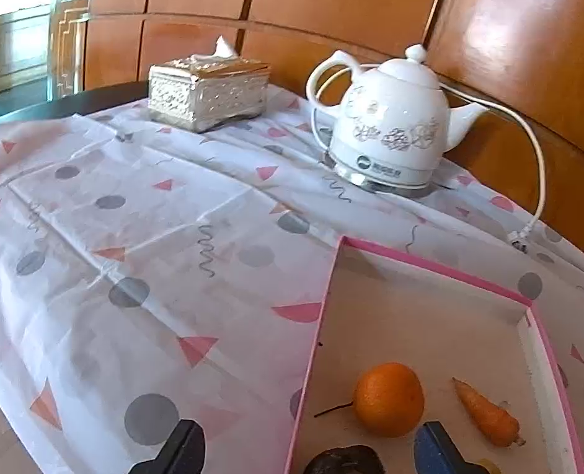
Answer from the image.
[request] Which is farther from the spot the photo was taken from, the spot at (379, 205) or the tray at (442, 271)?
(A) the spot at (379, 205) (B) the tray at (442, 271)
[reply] A
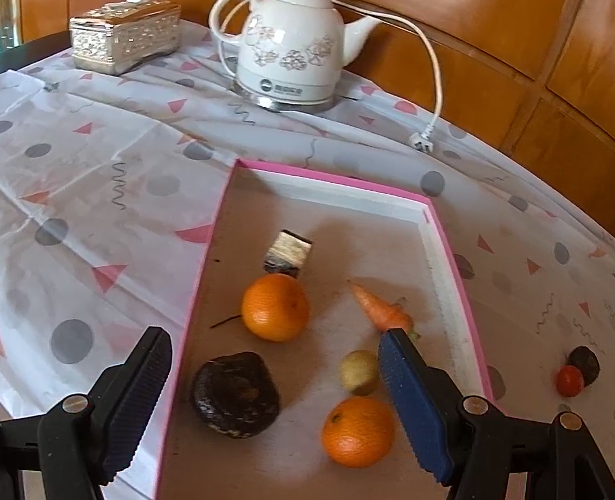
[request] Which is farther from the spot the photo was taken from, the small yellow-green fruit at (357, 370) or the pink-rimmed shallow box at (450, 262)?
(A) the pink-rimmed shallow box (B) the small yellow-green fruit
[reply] A
